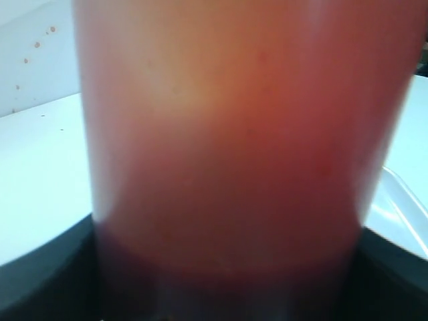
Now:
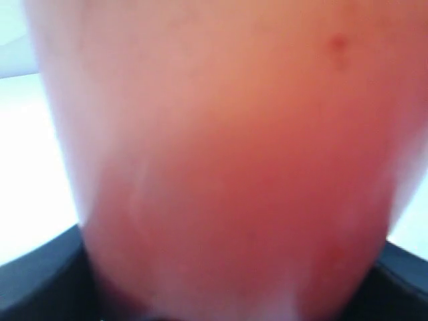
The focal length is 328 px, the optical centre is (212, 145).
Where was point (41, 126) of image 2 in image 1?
out of view
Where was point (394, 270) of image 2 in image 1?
on the gripper
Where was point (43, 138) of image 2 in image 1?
out of view
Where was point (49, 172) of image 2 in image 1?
out of view
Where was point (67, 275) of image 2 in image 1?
on the gripper
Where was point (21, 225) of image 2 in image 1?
out of view
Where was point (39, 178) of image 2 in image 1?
out of view
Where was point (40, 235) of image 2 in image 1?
out of view
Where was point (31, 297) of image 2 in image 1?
on the gripper
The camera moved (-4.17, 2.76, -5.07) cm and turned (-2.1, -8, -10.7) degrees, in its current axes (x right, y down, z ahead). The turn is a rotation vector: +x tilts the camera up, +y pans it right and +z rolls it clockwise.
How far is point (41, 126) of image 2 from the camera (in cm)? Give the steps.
Match in image 1: out of view, so can't triangulate
Estimated depth ≈ 35.2 cm
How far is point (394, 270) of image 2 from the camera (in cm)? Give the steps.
Match in image 1: it moves with the camera, so can't triangulate
Estimated depth ≈ 7.5 cm
